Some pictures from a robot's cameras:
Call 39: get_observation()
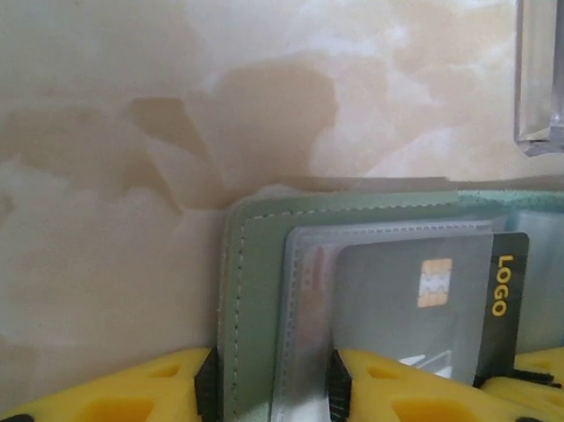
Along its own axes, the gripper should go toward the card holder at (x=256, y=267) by 0 centimetres to the left and 2 centimetres up.
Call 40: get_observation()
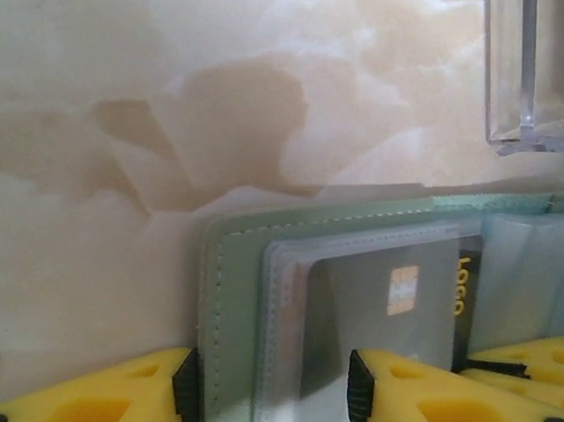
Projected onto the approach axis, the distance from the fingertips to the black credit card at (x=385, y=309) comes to 1 centimetre.
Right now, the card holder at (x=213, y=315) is 2 centimetres from the gripper tips.
